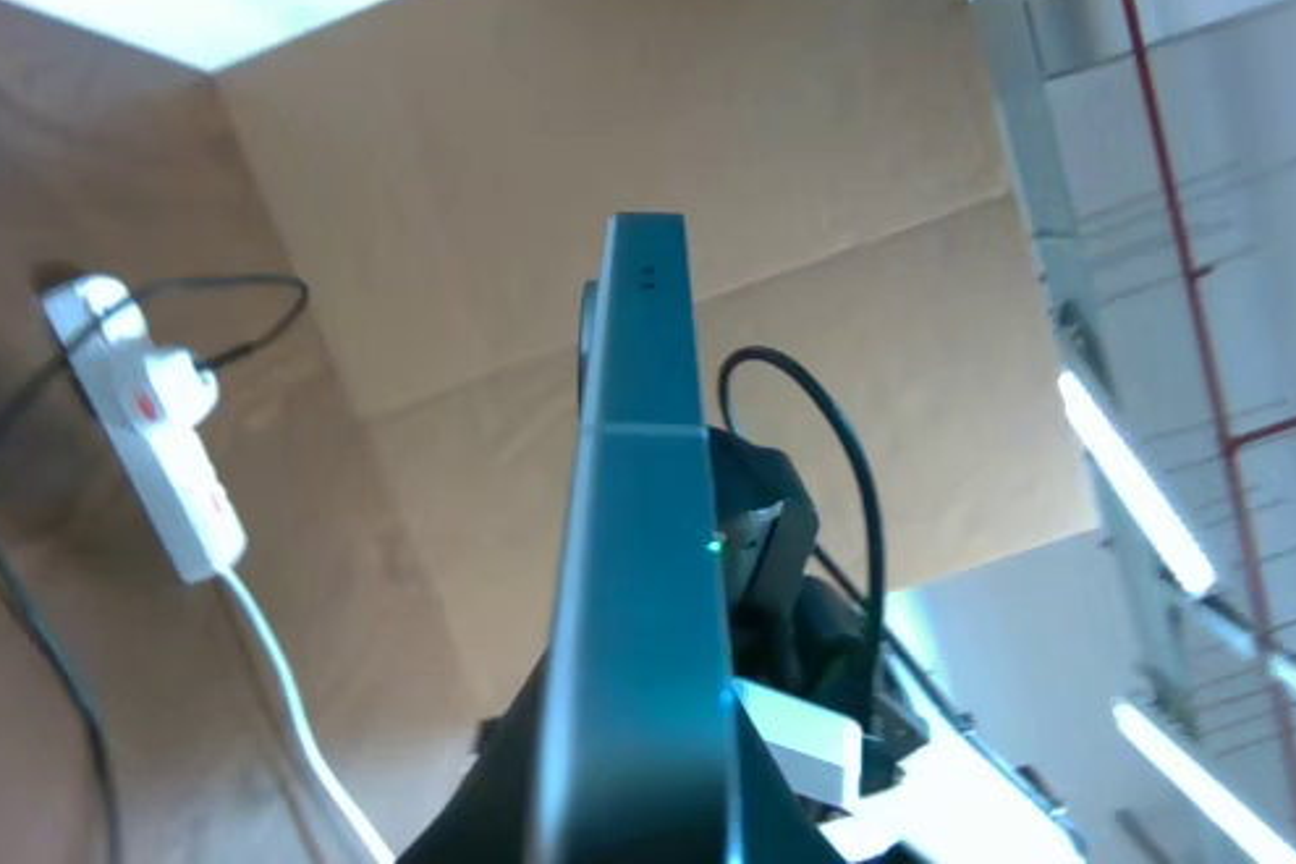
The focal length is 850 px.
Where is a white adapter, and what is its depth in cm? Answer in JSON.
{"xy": [150, 388], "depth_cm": 51.6}
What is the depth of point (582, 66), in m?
0.884
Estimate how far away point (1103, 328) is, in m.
3.172
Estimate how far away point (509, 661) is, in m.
1.053
